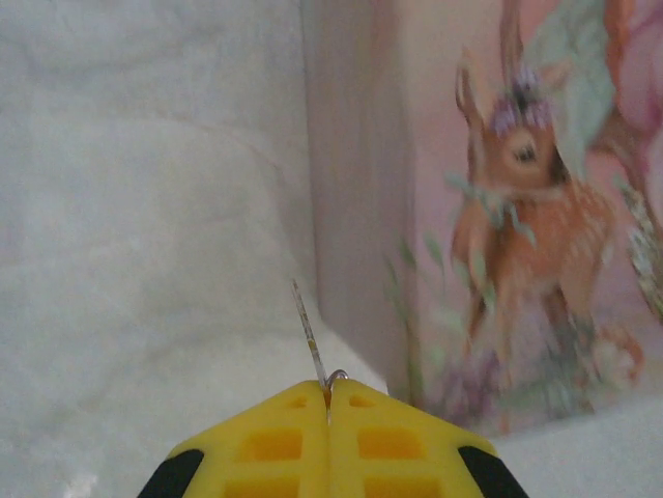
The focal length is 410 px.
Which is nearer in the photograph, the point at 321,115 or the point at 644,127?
the point at 644,127

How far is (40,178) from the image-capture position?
139 millimetres

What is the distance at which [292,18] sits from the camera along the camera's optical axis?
0.157 metres

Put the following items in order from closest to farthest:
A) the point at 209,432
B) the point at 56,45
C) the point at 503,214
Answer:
the point at 209,432 < the point at 503,214 < the point at 56,45

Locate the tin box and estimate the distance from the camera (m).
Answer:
[518, 208], 0.090 m

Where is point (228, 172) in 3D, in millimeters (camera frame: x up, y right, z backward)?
(30, -37, -156)

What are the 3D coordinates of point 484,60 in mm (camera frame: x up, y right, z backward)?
(39, 33, -84)

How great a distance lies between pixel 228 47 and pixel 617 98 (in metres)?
0.126

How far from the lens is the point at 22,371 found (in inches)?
5.66

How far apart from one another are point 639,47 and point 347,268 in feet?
0.302

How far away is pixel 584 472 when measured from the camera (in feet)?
0.731

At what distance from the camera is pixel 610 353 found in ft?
0.338

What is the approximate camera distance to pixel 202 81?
0.150 metres

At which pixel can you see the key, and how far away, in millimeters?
(309, 337), 170 millimeters

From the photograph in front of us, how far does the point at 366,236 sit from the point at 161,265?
86 mm

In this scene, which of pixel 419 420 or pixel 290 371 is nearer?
pixel 419 420

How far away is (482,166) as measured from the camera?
8.6 centimetres

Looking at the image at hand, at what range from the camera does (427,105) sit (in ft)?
0.266

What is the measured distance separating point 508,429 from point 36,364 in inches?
6.11
